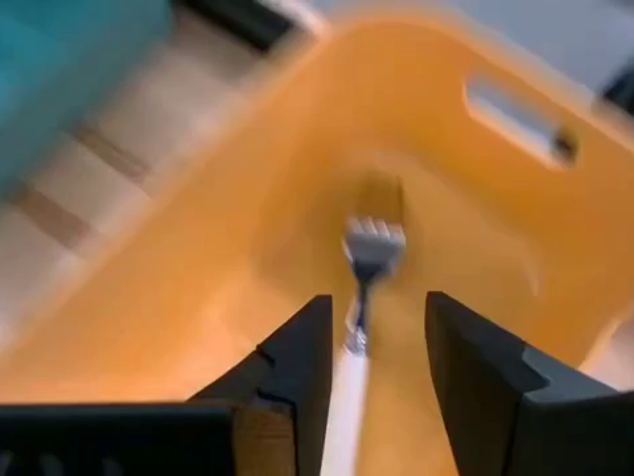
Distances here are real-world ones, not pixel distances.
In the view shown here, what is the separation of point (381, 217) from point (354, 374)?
0.244 ft

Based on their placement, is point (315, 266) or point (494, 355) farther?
point (315, 266)

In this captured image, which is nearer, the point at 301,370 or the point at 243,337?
the point at 301,370

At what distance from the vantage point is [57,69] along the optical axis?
19.5 centimetres

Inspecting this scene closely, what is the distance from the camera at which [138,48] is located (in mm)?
225

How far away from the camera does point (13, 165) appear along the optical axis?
8.27 inches

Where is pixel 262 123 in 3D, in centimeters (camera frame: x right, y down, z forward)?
(-2.0, -4.1, 15.6)

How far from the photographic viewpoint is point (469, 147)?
188mm

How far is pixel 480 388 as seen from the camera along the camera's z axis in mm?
71

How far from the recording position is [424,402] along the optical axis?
186 mm

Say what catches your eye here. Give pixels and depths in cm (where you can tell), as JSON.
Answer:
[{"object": "white-handled fork", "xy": [359, 286], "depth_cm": 19.4}, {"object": "orange bin", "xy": [569, 251]}]

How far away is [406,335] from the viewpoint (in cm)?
19.5

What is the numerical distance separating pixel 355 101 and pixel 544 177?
3.26 inches

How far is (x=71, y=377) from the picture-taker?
15.2cm

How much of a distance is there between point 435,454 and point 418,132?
14.1 cm

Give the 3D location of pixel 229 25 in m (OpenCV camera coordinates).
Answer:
(-0.050, -0.122, 0.249)

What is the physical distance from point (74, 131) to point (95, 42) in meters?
0.055

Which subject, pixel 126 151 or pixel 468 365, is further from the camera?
pixel 126 151
